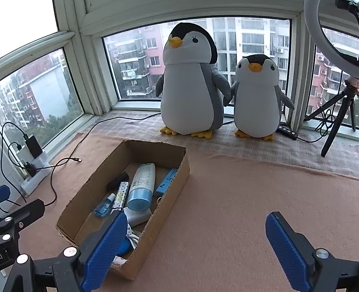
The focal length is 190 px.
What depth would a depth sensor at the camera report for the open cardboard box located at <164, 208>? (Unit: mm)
about 303 mm
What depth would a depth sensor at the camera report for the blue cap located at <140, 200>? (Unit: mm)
about 302 mm
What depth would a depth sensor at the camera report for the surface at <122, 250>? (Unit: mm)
about 268 mm
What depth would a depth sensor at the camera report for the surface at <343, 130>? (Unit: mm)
about 427 mm
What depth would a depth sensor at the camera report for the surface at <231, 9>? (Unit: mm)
about 377 mm
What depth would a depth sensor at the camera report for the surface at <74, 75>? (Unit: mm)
about 638 mm
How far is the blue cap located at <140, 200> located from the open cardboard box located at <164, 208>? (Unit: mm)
about 41 mm
